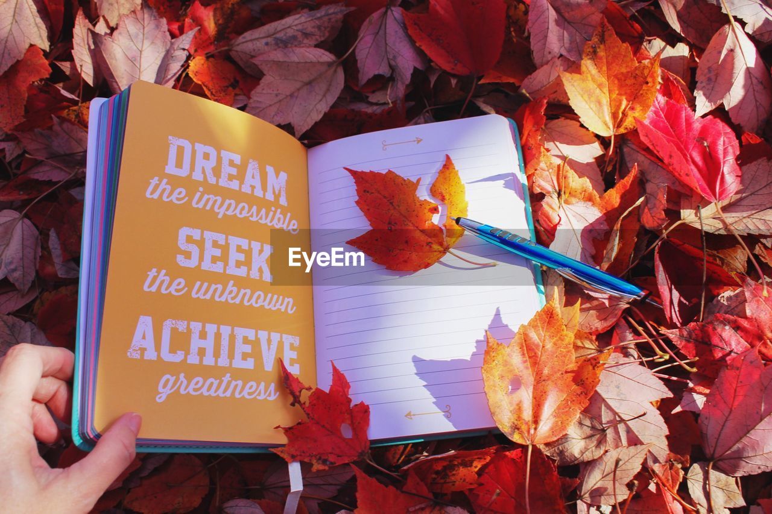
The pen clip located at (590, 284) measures 4 mm across.
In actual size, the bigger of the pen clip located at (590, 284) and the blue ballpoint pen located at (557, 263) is the blue ballpoint pen.
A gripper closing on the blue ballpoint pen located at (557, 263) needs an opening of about 9 mm.
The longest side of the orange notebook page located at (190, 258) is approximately 201 mm.
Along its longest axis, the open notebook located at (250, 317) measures 276 mm.
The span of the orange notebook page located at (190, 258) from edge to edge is 119 mm.
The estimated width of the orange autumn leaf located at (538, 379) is 80 mm.
